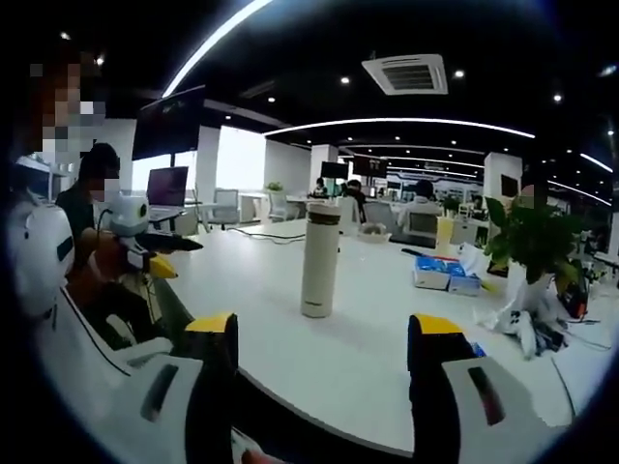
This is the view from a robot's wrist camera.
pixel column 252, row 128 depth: 537cm
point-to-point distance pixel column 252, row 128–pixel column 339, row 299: 614cm
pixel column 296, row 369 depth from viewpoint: 25cm
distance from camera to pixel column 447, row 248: 78cm
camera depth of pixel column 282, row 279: 55cm
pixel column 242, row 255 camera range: 71cm
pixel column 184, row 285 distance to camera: 43cm
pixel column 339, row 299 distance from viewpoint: 46cm
